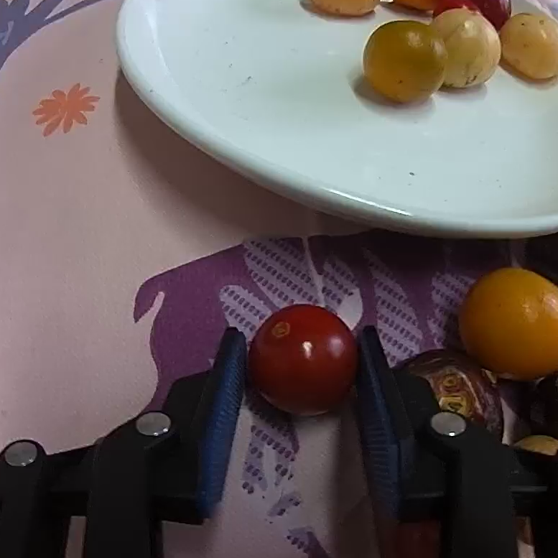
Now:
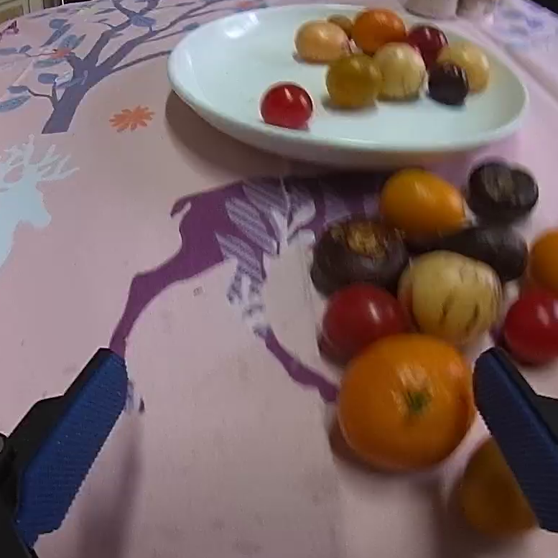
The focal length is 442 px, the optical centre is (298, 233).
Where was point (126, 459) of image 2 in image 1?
out of view
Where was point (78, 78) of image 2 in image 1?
[0, 33]
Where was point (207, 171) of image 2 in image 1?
[184, 222]
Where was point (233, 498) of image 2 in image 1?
out of view
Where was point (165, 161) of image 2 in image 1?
[116, 199]
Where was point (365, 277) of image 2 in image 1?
hidden
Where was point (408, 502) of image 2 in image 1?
out of view
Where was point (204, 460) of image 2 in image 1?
out of view
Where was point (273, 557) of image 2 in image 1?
out of view
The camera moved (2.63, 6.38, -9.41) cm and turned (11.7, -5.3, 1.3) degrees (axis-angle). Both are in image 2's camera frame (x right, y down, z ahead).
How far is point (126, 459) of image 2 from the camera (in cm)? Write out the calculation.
Match in image 1: out of view, so can't triangulate
Estimated depth: about 13.3 cm
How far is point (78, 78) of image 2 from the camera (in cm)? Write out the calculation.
Match in image 1: (0, 33)
Lens distortion: too large to triangulate
Estimated depth: about 34.4 cm
